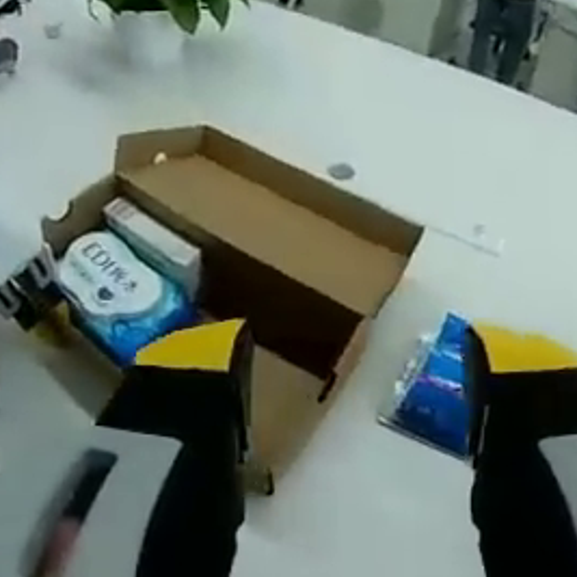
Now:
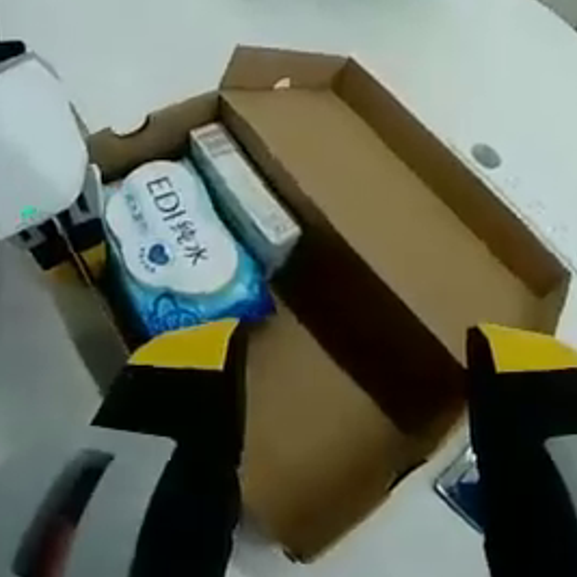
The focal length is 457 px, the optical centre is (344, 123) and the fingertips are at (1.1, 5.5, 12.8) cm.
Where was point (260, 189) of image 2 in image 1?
[163, 232]
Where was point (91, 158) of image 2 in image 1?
[43, 236]
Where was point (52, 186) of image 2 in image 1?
[25, 241]
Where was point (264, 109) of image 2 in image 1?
[151, 177]
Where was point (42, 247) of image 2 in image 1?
[21, 312]
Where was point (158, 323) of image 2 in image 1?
[120, 341]
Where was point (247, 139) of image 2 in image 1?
[144, 201]
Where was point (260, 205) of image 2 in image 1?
[167, 243]
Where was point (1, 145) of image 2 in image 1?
out of view
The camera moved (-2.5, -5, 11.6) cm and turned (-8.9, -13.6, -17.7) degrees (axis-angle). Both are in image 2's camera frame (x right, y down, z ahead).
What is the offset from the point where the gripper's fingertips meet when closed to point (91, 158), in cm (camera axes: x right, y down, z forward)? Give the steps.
Same point in image 1: (43, 236)
Lens distortion: too large to triangulate
Estimated depth ~ 28.5 cm
Right of the camera ~ -17.7 cm
Down from the camera ~ 2.5 cm
From the fingertips = (right, down, depth) - fingertips = (-17.7, 2.5, 28.5) - (1.1, 5.5, 12.8) = (-18.8, -3.0, 15.7) cm
If I closed now, would that point be between the fingertips? no
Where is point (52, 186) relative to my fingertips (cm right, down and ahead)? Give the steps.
Same point in image 1: (25, 241)
Lens distortion: too large to triangulate
Estimated depth ~ 17.3 cm
Right of the camera ~ -13.0 cm
Down from the camera ~ 2.8 cm
From the fingertips = (right, down, depth) - fingertips = (-13.0, 2.8, 17.3) - (1.1, 5.5, 12.8) = (-14.1, -2.7, 4.5) cm
If I closed now, would that point be between the fingertips? no
